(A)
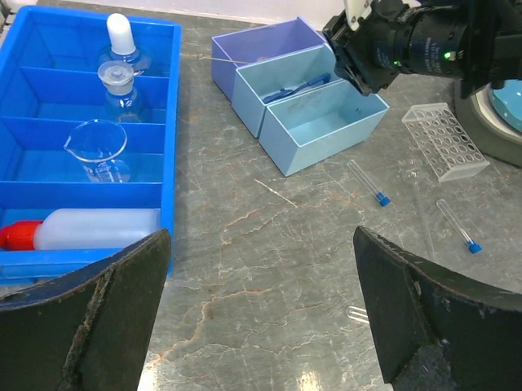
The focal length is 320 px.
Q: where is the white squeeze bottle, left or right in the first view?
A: left
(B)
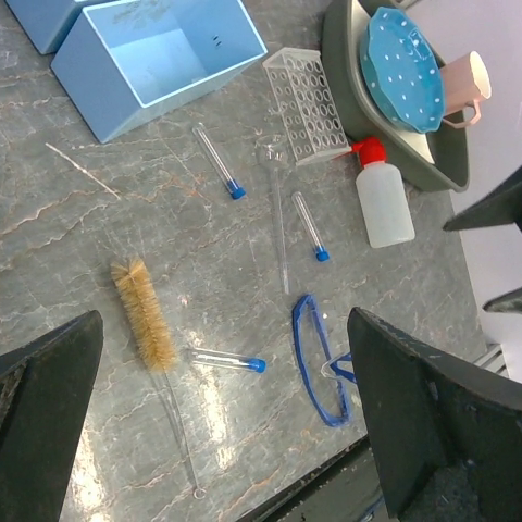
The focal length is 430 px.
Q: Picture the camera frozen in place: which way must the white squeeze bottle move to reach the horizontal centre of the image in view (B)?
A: left
